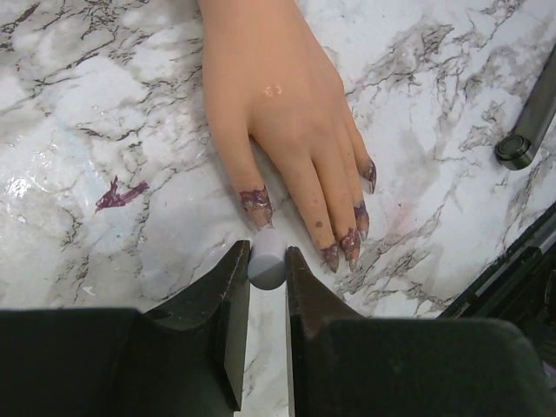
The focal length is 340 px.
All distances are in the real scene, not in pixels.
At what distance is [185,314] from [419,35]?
0.281m

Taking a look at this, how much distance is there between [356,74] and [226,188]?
0.412 feet

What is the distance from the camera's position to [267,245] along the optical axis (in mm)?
135

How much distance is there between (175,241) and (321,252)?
0.090 meters

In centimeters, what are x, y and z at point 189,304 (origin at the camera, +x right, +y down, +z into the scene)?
(-2.2, 2.2, 8.2)

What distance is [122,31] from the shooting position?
0.176 meters

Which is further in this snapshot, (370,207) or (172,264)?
(370,207)

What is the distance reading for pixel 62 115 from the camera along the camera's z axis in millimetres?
166

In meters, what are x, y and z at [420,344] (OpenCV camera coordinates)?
(0.013, 0.013, 0.032)

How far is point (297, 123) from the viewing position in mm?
182

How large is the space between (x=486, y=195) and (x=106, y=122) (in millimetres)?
311

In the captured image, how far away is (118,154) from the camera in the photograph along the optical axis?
178 millimetres

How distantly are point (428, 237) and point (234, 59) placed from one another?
206 mm

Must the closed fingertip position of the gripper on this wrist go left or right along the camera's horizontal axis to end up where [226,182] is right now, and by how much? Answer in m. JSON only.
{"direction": "left", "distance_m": 0.026}

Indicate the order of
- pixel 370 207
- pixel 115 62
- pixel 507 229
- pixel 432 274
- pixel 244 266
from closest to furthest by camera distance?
pixel 244 266
pixel 115 62
pixel 370 207
pixel 432 274
pixel 507 229

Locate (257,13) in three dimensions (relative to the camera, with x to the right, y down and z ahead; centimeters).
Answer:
(-1.1, -9.8, 16.7)

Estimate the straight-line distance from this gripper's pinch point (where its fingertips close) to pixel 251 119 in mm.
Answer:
75

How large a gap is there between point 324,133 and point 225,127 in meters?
0.055

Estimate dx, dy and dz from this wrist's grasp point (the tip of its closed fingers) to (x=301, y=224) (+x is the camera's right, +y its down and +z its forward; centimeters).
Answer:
(2.0, -1.1, 7.6)

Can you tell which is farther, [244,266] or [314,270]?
[314,270]

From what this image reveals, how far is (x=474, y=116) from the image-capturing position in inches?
11.67

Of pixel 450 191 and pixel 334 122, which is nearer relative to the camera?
pixel 334 122

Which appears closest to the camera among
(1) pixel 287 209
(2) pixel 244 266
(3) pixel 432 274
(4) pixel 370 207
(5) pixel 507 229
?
(2) pixel 244 266

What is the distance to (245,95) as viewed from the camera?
0.174 m

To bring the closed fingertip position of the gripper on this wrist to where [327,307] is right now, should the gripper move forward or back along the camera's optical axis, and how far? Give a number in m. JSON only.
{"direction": "back", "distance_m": 0.069}

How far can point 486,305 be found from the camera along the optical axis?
31.5 cm

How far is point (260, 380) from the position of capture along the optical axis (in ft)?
0.717
